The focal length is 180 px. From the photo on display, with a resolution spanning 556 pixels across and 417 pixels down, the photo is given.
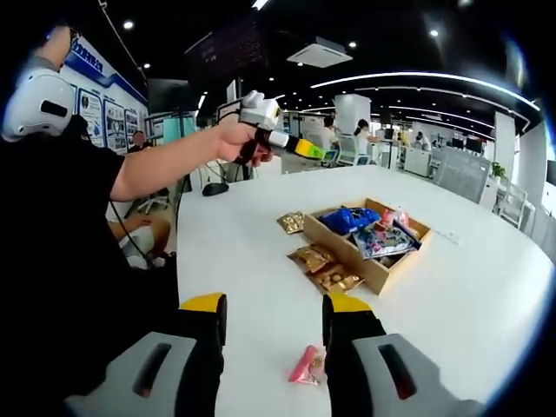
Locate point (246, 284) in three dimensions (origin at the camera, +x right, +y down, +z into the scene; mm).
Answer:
(-43, 108, 254)

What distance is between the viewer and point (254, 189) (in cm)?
65.0

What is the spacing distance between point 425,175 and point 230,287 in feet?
18.678

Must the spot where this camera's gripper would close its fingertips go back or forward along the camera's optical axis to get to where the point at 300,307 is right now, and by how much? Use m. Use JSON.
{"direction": "forward", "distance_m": 0.085}

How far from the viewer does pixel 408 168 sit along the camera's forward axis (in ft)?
13.932

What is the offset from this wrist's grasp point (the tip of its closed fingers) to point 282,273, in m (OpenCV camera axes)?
(0.001, 0.041, 0.147)

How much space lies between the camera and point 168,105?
1191 millimetres

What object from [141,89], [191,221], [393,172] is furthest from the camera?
[141,89]

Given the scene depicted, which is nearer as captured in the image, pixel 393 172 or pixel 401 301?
pixel 401 301

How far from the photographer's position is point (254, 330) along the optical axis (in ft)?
0.599

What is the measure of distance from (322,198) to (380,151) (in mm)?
3424

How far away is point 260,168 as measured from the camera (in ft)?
7.053

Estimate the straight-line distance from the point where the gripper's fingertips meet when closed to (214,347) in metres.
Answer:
0.075

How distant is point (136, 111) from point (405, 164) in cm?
722.5

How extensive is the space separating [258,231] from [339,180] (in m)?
0.499

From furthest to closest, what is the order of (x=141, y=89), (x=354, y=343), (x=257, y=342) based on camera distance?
(x=141, y=89)
(x=257, y=342)
(x=354, y=343)

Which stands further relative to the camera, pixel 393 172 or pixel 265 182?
pixel 393 172

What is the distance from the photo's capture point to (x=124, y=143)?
2.212 metres

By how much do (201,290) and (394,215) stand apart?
362 mm

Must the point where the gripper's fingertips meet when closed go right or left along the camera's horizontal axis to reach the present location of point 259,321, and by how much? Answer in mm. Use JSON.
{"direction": "left", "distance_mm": 31}

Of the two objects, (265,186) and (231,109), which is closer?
(265,186)

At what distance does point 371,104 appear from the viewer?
4603mm

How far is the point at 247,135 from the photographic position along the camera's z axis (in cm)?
32.4

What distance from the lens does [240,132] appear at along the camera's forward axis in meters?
0.320

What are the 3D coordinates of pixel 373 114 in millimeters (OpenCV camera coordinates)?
(3151, -3132, 4647)

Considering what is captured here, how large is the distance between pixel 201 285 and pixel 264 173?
6.686 ft

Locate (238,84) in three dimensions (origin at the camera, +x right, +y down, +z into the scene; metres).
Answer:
(-0.199, -0.693, 0.808)
